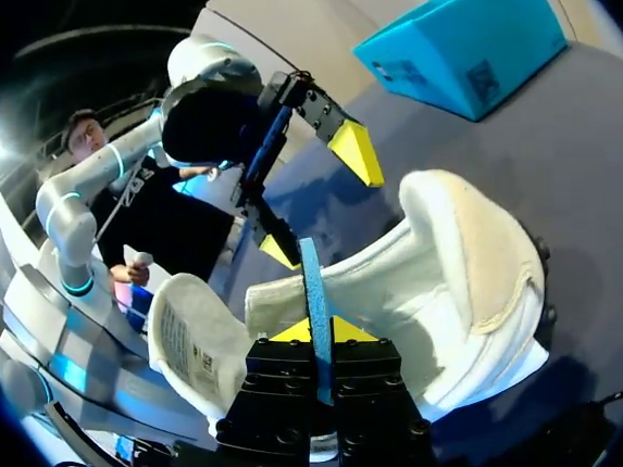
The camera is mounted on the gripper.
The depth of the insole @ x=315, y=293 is 10.1 centimeters.
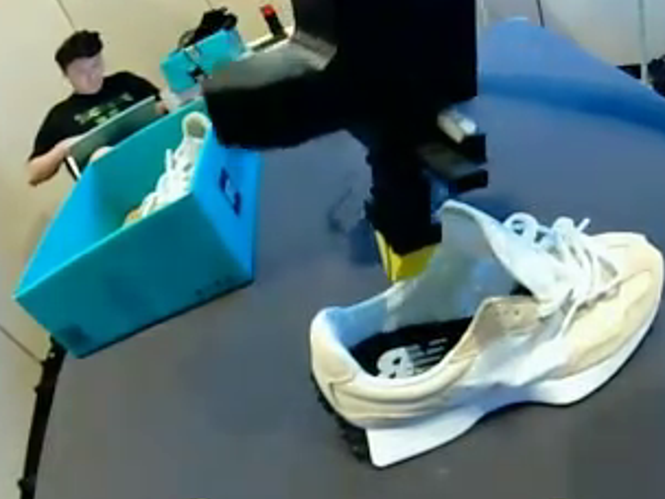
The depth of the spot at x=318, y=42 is 17.6 centimeters.
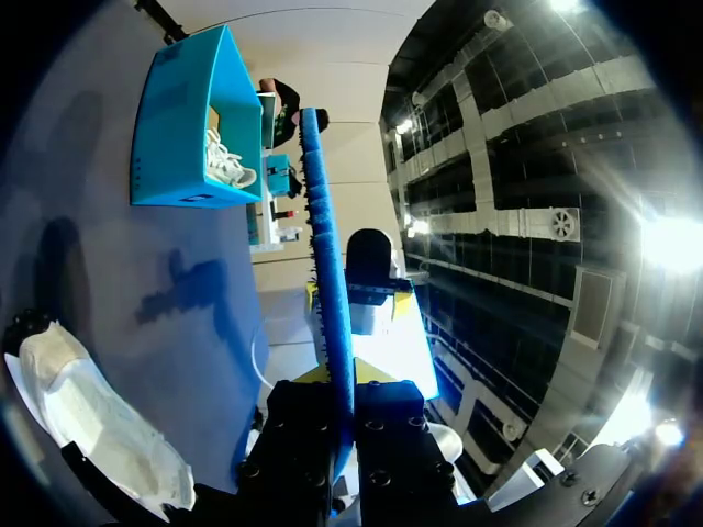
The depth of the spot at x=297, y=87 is 177.6 centimeters.
